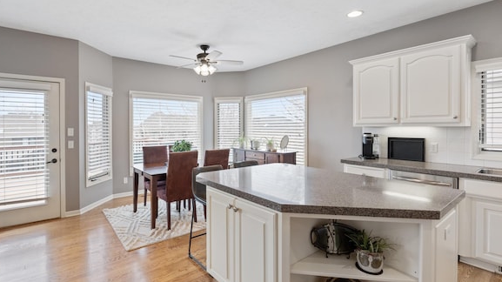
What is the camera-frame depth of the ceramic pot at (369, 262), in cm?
143.1
